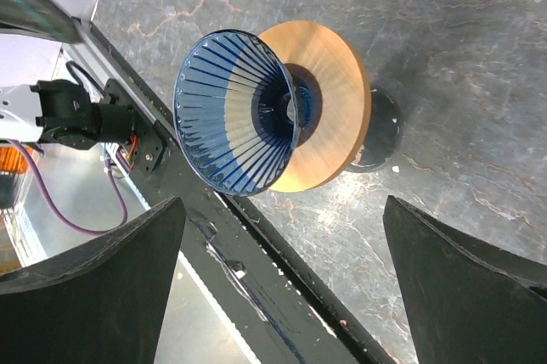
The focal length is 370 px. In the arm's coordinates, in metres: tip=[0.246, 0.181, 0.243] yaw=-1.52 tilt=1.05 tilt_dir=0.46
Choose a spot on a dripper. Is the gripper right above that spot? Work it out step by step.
Dripper: at (238, 120)
Going straight down, the gripper lands at: (427, 187)
Gap right in the image ≈ -0.086 m
Gap up in the image ≈ 0.050 m
Image right, in the arm's axes = (cos(yaw), sin(yaw)) = (cos(-1.52), sin(-1.52)) = (0.051, -0.999)
Image up, in the arm's axes = (-sin(yaw), cos(yaw)) = (0.999, 0.051)
Move = gap right * image right + gap up * image up = -0.086 * (0.051, -0.999) + 0.050 * (0.999, 0.051) = (0.046, 0.088) m
New position = tip + move = (0.246, 0.181) + (0.046, 0.088) = (0.292, 0.269) m
Distance to move = sqrt(0.046^2 + 0.088^2) = 0.099 m
Lined up (within 0.02 m)? 0.099 >= 0.02, so no
